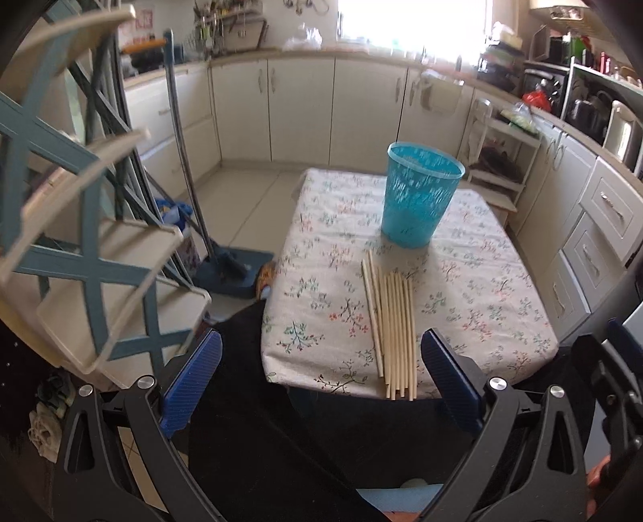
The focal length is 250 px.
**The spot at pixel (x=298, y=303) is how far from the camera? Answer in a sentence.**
The spot at pixel (x=298, y=303) is at a depth of 0.337 metres.

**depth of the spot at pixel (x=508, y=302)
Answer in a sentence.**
The spot at pixel (x=508, y=302) lies at roughly 0.344 metres from the camera.

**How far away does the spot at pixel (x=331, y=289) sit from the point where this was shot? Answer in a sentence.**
Along the camera's viewing axis, the spot at pixel (x=331, y=289) is 0.359 metres out.

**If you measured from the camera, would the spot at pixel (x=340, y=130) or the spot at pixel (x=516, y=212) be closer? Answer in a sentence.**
Comparing the spot at pixel (x=340, y=130) with the spot at pixel (x=516, y=212), the nearer to the camera is the spot at pixel (x=516, y=212).

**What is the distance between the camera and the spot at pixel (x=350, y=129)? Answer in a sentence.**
From where the picture was taken, the spot at pixel (x=350, y=129) is about 1.234 metres away.

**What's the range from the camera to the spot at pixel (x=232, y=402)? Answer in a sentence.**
In camera coordinates, the spot at pixel (x=232, y=402) has a depth of 0.236 metres.

